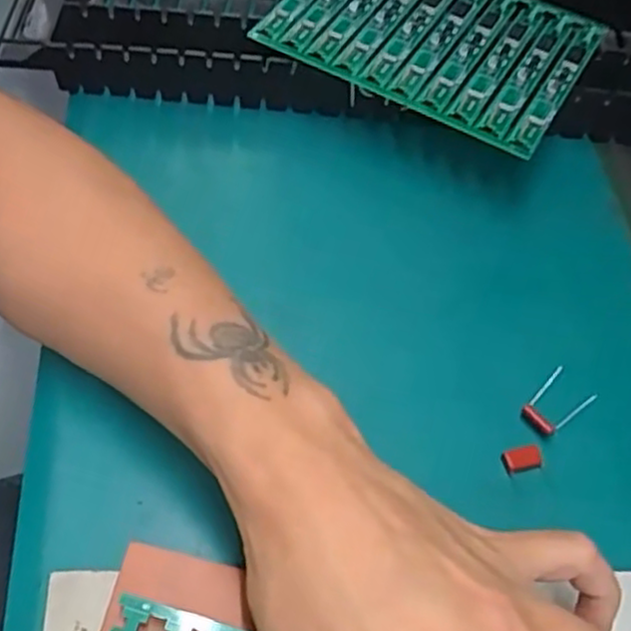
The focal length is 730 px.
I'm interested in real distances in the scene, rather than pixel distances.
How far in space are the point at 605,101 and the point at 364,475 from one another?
0.912 feet

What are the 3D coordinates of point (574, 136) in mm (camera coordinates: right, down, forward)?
(146, -102, 441)

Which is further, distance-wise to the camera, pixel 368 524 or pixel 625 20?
pixel 625 20

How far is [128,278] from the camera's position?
283 millimetres

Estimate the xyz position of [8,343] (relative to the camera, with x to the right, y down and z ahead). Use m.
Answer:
(-0.459, 0.042, 1.047)

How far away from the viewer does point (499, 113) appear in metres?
0.392

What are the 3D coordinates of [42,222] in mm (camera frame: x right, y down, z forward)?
(-113, -38, 293)

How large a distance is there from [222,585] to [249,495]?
53mm

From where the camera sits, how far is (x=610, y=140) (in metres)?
0.443

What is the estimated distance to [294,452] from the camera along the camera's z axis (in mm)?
252

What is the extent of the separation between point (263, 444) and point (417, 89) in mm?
234

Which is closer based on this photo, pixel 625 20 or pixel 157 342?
pixel 157 342

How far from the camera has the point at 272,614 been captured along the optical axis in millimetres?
237

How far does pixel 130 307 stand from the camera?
27.7 centimetres

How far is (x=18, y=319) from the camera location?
1.028 ft

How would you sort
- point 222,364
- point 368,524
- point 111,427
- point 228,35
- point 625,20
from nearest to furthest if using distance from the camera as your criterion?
1. point 368,524
2. point 222,364
3. point 111,427
4. point 228,35
5. point 625,20

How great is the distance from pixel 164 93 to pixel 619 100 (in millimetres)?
252

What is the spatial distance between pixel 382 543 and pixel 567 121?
294 millimetres

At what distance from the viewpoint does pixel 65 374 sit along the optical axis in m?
0.319

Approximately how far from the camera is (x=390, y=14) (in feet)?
1.400

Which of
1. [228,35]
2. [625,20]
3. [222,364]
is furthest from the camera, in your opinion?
[625,20]
